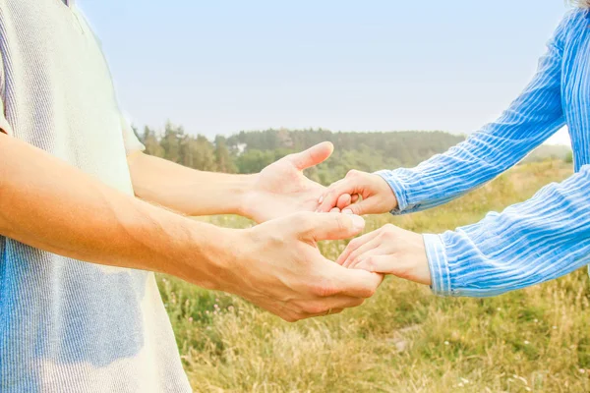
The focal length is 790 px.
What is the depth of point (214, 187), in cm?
145.6
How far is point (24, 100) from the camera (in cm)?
97.7
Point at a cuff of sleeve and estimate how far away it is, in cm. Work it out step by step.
Position in the image: (438, 265)
Edge pixels: (431, 235), (444, 295)
Apparent span = √((444 − 431)² + (295 − 235)²) = 61 px
Actual span ≈ 9.5 cm
Distance = focal length × actual span ÷ apparent span = 790 × 9.5 ÷ 61 = 123.0 cm
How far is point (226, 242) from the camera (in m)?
1.070
